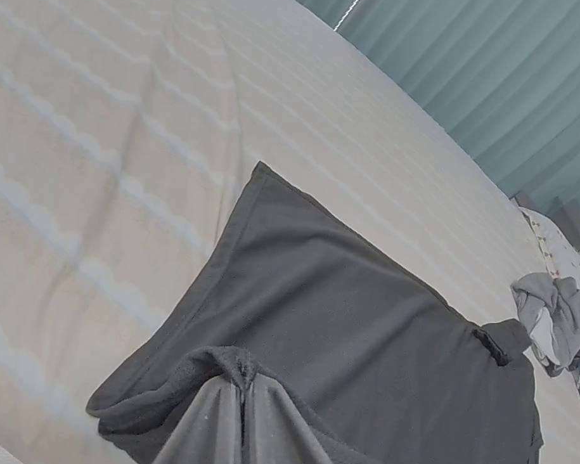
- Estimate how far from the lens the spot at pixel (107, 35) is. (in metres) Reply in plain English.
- From where the picture was taken, the spot at pixel (107, 35) is about 0.324 metres away.
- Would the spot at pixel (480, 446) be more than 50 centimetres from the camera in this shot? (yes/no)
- no
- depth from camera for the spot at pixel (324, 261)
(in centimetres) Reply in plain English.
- From where the picture was taken, the spot at pixel (324, 261) is about 31.8 centimetres away.
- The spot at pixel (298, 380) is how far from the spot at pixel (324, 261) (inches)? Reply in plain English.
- The estimated distance from the spot at pixel (298, 380) to the spot at pixel (324, 261) is 4.8 inches.
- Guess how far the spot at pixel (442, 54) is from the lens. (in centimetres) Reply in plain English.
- The camera sees the spot at pixel (442, 54) at a depth of 142.7 centimetres.
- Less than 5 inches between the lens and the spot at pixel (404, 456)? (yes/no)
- no
